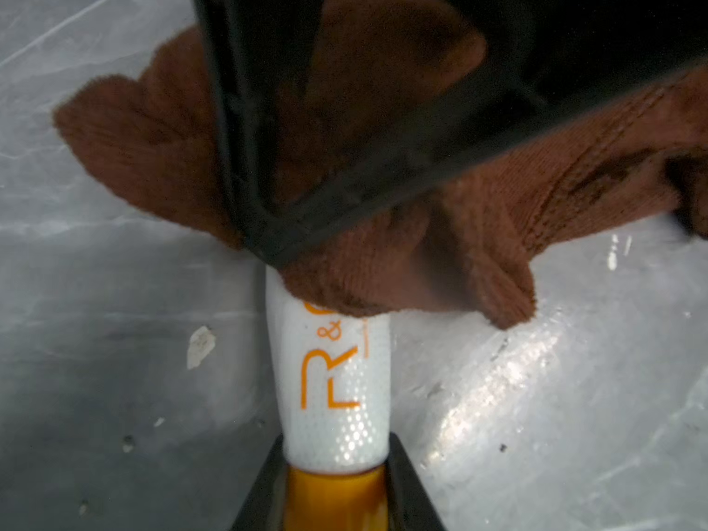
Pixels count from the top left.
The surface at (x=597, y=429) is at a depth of 0.11 m.
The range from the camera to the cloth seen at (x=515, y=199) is 0.10 m.
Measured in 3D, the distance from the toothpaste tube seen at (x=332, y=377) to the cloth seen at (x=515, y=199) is 0.08 m.
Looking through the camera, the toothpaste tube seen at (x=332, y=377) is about 0.08 m away.
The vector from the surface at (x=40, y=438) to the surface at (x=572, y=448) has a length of 0.18 m.
